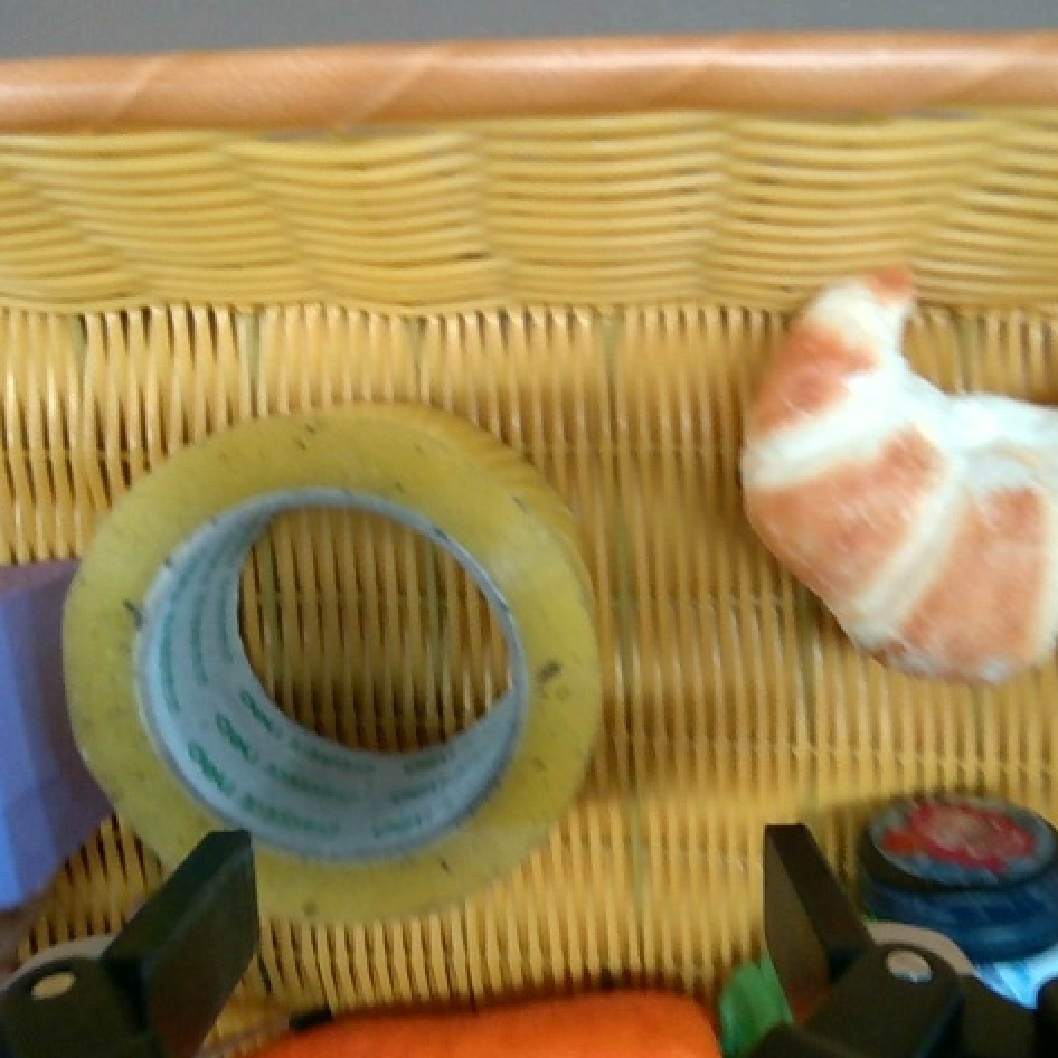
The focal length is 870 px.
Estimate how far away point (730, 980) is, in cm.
23.4
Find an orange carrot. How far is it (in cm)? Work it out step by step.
Location: (616, 1023)
Endpoints: (332, 1024), (710, 1024)
Apparent size = 710 − 332 = 378 px
True size ≈ 10.4 cm
Distance from the camera = focal length × true size / apparent size = 870 × 10.4 / 378 = 23.9 cm
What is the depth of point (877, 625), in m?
0.183
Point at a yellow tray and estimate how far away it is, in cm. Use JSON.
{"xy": [560, 242], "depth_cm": 18.2}
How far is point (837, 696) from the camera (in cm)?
22.6
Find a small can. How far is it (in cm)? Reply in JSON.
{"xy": [974, 868], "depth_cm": 19.7}
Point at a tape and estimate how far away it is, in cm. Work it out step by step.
Location: (367, 835)
Endpoints: (71, 695), (595, 637)
Apparent size = √((595 − 71)² + (695 − 637)²) = 527 px
True size ≈ 11.0 cm
Distance from the camera = focal length × true size / apparent size = 870 × 11.0 / 527 = 18.2 cm
